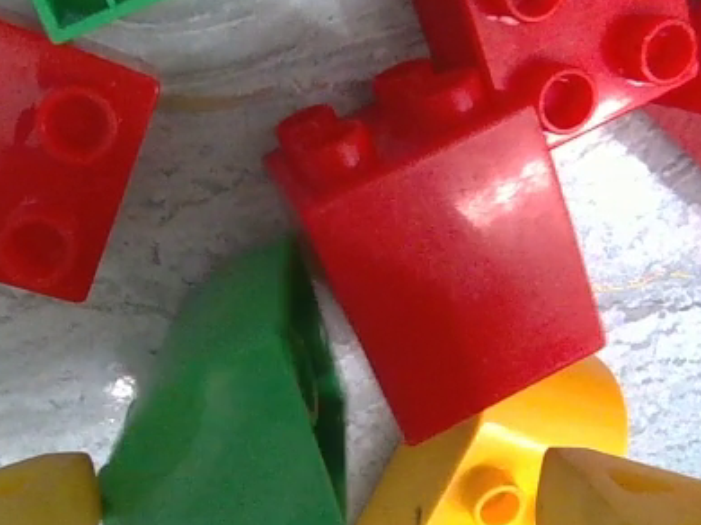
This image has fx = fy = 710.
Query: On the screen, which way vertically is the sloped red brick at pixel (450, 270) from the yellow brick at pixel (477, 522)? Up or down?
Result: Up.
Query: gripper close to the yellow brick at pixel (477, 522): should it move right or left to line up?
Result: Right.
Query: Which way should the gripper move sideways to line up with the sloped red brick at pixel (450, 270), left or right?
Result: Right.
